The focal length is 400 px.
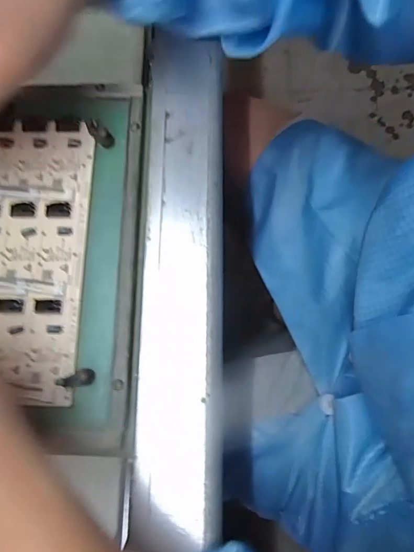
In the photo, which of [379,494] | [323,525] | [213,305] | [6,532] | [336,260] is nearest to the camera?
[6,532]

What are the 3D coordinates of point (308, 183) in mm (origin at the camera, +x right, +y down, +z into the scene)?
(126, -114, 516)

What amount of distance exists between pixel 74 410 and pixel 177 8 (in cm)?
24.4

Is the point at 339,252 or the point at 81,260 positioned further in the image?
the point at 339,252

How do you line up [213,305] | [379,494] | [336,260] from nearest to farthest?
[213,305] < [379,494] < [336,260]

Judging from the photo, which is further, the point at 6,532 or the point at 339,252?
the point at 339,252

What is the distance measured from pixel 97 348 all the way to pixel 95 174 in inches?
4.74

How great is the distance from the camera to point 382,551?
37.2cm

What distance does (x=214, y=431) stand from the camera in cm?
22.0

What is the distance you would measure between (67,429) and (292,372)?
0.294 m

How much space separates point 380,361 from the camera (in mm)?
300

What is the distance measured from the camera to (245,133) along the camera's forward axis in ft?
1.855

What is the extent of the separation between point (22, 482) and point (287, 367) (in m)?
0.355

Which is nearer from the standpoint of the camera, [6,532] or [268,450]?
[6,532]

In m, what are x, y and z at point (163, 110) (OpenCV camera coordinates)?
(-0.030, -0.112, 0.278)

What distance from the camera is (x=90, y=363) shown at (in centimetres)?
24.2

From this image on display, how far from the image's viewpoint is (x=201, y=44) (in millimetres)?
292

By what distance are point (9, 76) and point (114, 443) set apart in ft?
0.668

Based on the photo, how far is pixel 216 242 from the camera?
25.4cm

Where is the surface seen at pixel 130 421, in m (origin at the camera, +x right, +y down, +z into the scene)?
(-0.044, 0.083, 0.223)

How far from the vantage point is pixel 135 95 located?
28.2cm

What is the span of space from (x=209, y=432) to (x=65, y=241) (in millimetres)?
151

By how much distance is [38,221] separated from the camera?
0.868 ft
